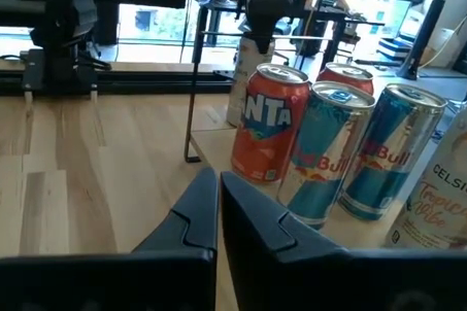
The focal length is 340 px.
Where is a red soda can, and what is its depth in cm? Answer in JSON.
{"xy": [342, 73], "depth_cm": 37.5}
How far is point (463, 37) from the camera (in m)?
4.698
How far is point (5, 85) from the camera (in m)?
0.561
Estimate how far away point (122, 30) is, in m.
3.502
